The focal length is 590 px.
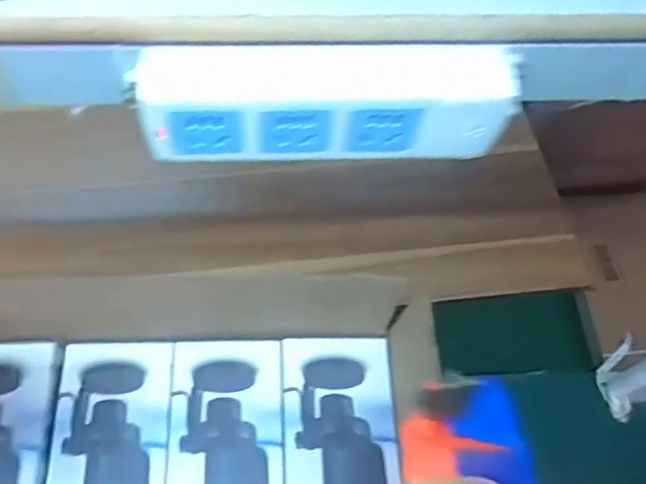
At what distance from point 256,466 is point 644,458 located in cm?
51.1

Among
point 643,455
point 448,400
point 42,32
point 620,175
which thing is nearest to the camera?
point 42,32

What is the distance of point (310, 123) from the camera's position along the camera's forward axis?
0.925ft

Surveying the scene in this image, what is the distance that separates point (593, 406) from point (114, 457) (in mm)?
605

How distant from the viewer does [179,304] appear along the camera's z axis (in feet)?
2.12

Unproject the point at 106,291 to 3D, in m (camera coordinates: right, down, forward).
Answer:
(-0.231, 0.053, 0.622)

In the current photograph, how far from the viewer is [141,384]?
0.61m

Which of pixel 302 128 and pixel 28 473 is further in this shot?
pixel 28 473

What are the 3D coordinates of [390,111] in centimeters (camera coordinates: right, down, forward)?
(3.1, -6.1, 28.0)

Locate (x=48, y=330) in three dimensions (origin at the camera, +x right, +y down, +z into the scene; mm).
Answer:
(-283, 92, 598)

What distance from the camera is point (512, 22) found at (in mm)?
272

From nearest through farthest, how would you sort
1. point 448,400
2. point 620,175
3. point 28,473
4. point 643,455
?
point 448,400
point 28,473
point 643,455
point 620,175

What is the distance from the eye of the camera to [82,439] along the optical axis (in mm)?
582

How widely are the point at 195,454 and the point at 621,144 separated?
1202mm

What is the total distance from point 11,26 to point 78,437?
0.46m

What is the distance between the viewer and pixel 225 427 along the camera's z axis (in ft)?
1.95

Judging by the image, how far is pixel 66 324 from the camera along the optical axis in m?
0.60

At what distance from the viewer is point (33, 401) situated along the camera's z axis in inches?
23.09

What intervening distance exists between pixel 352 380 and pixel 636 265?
1.10 metres

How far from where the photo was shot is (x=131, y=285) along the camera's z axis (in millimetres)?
632

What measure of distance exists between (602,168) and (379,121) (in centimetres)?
131.0

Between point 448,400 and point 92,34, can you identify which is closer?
point 92,34

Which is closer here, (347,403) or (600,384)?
(347,403)
